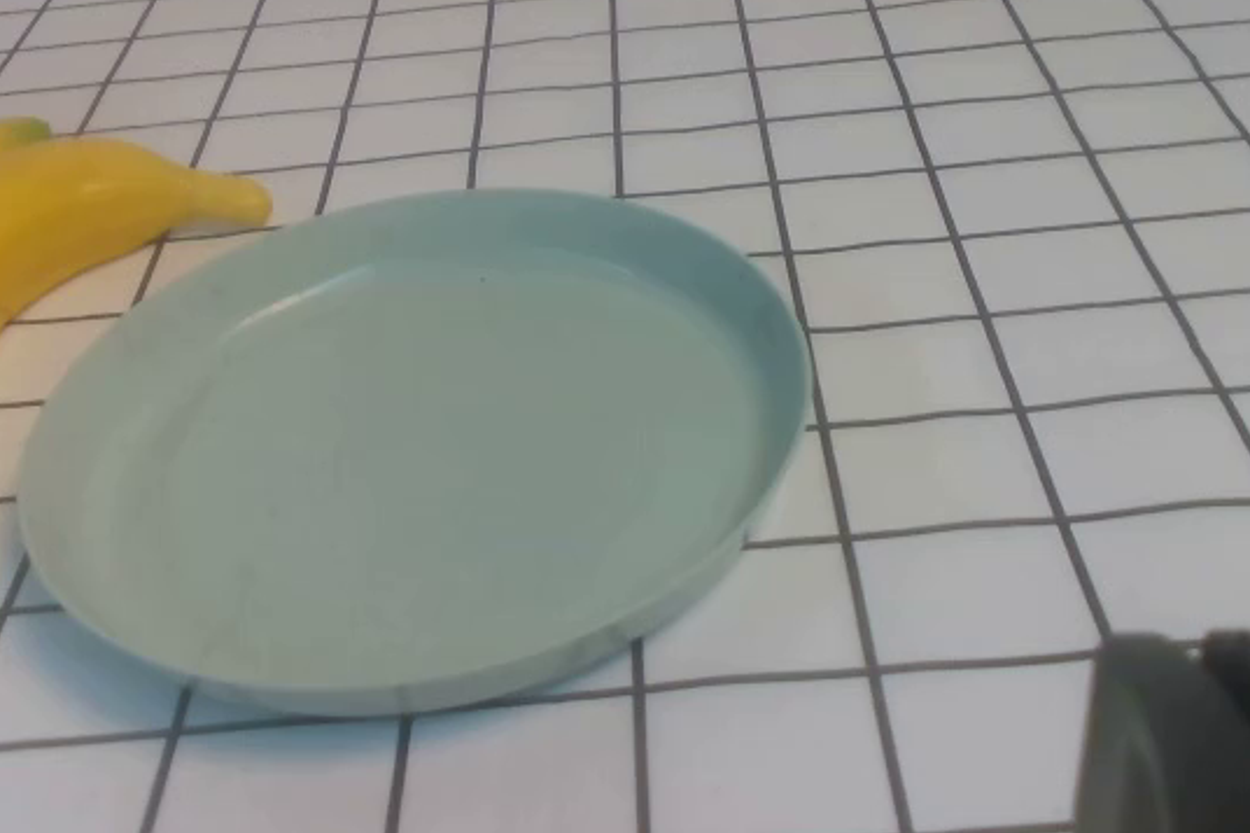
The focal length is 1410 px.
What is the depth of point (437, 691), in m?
0.28
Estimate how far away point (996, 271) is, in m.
0.40
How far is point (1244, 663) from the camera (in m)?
0.11
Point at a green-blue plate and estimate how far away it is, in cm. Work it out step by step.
Position in the image: (409, 437)
Endpoints: (23, 533), (809, 375)
Apparent size = sqrt((809 - 23)^2 + (533 - 375)^2) = 802 px
True size: about 18.7 cm
Distance = focal length * true size / apparent size = 1410 * 18.7 / 802 = 32.9 cm
